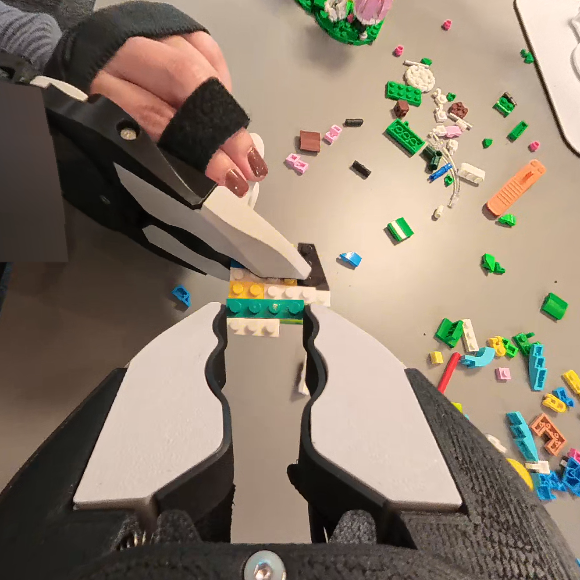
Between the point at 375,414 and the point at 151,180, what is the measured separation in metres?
0.120

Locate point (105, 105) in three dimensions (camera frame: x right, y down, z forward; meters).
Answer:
(-0.070, -0.068, 0.137)

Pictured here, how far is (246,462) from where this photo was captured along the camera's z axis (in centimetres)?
19.7

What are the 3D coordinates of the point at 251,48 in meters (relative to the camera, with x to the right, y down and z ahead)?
(-0.035, -0.201, 0.323)

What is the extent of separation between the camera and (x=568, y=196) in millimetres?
350

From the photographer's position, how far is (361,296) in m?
0.259

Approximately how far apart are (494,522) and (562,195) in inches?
14.92

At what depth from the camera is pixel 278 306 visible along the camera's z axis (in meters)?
0.158

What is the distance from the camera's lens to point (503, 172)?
0.341 metres

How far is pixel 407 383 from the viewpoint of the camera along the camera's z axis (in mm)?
88

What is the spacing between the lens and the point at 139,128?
0.448 feet

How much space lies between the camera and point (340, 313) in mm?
250

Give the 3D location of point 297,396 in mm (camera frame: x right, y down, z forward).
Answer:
(4, 70, 219)

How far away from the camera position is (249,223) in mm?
150
